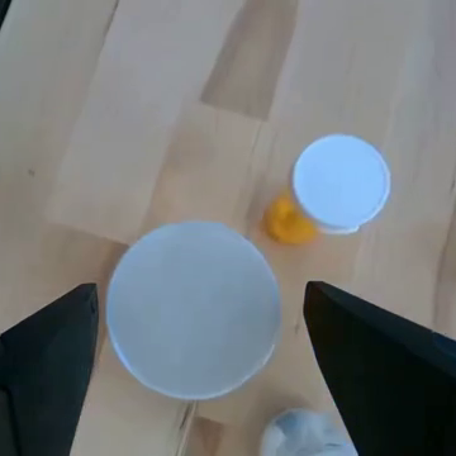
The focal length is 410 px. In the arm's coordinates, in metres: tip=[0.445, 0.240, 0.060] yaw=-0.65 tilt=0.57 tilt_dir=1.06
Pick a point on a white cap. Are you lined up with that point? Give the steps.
White cap: pixel (191, 308)
Where the gripper would land: (207, 298)
Offset right in the picture ≈ -0.004 m
Offset up in the picture ≈ -0.003 m
Picture right, in the arm's axes = (cos(yaw), sin(yaw)) = (cos(-0.65), sin(-0.65)) = (0.796, -0.605)
Picture up, in the arm's axes = (-sin(yaw), cos(yaw)) = (0.605, 0.796)
Move = offset right × picture right + offset up × picture up = -0.004 × (0.796, -0.605) + (-0.003) × (0.605, 0.796) = (-0.005, 0.000) m
Goal = tip + move = (0.445, 0.240) + (-0.005, 0.000) = (0.440, 0.240) m
Distance to move = √((-0.005)² + 0.000²) = 0.005 m
Lined up (within 0.02 m)? 0.005 < 0.02, so yes
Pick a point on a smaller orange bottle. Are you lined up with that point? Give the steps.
Smaller orange bottle: pixel (338, 190)
Where the gripper would land: (207, 298)
Offset right in the picture ≈ 0.036 m
Offset up in the picture ≈ 0.029 m
Picture right, in the arm's axes = (cos(yaw), sin(yaw)) = (cos(-0.65), sin(-0.65)) = (0.796, -0.605)
Picture up, in the arm's axes = (-sin(yaw), cos(yaw)) = (0.605, 0.796)
Move = offset right × picture right + offset up × picture up = 0.036 × (0.796, -0.605) + 0.029 × (0.605, 0.796) = (0.046, 0.001) m
Goal = tip + move = (0.445, 0.240) + (0.046, 0.001) = (0.491, 0.241) m
Distance to move = √(0.046² + 0.001²) = 0.046 m
Lined up (within 0.02 m)? 0.046 ≥ 0.02, so no
